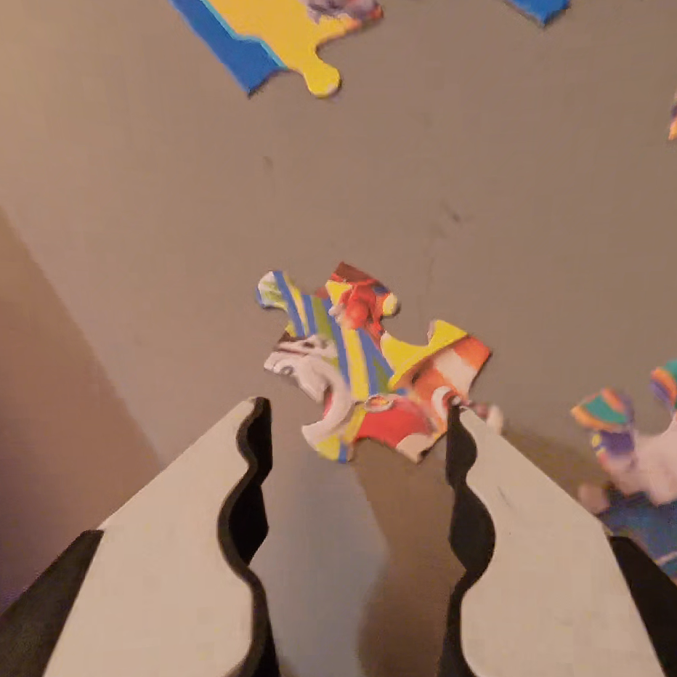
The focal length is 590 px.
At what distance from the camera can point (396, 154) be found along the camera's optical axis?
8.67 inches

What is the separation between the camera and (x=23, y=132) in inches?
9.29

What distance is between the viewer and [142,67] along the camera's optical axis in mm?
244

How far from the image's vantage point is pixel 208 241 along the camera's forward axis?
21.2 centimetres

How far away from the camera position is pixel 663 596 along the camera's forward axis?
73mm

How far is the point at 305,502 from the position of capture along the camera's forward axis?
0.559 feet

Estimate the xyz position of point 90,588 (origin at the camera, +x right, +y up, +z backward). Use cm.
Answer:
(-3.5, -3.6, -7.9)

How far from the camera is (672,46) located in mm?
230

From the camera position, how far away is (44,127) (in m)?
0.236

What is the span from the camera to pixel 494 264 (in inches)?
7.85

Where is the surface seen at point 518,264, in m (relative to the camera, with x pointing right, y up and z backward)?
(0.060, 0.020, -0.199)
